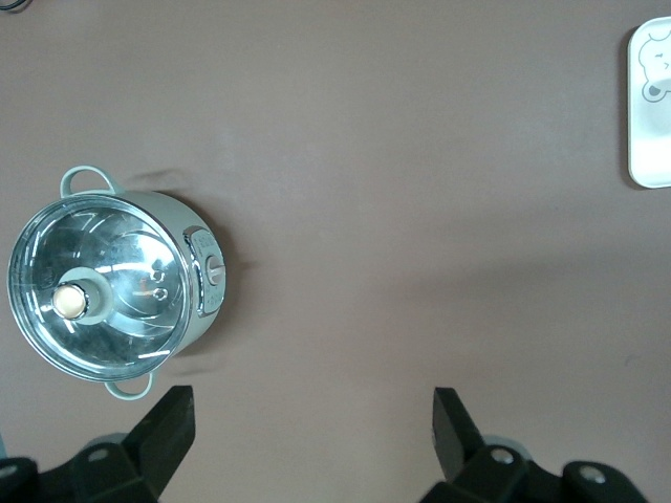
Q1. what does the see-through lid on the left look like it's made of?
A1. it looks like it's made of clear glass.

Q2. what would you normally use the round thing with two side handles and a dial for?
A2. it's normally used for cooking food.

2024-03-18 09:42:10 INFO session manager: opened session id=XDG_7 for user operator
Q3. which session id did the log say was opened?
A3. the session id that was opened is XDG_7.

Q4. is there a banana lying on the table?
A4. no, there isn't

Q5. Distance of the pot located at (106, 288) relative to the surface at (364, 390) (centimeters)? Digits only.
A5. 39.7

